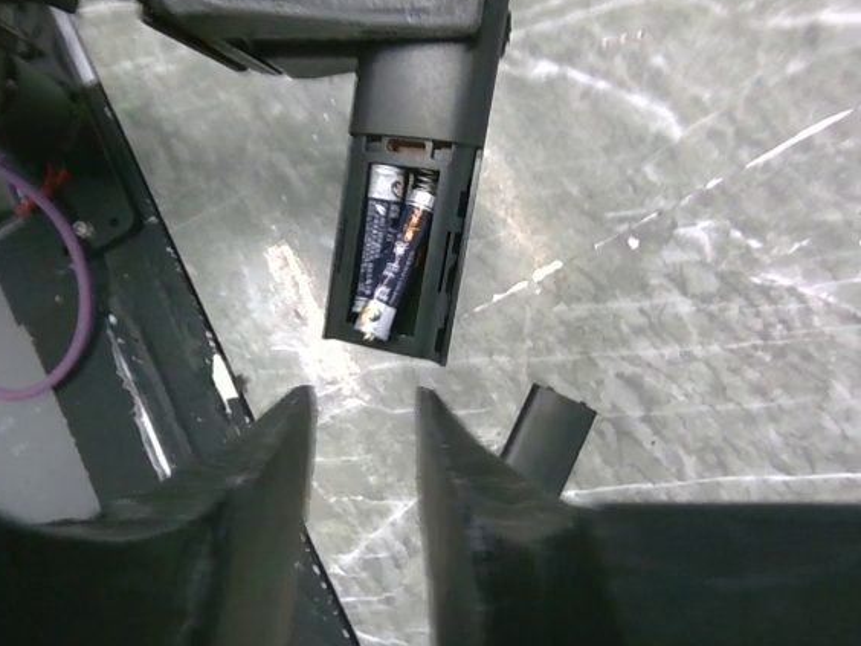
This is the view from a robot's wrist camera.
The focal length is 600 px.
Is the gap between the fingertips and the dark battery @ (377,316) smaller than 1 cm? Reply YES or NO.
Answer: NO
